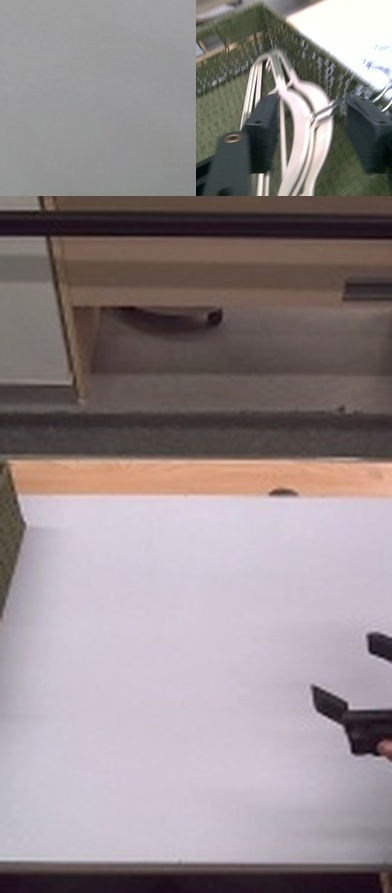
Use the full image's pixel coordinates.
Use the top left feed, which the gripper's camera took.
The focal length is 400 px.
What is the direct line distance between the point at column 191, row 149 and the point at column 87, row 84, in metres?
Approx. 0.086 metres

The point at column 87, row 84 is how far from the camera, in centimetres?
Approx. 30.8 centimetres

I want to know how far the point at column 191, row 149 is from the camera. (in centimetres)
Approx. 27.2 centimetres

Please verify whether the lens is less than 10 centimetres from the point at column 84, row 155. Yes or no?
No

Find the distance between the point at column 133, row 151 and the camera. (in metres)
Approx. 0.268 metres

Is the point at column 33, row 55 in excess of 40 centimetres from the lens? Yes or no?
No

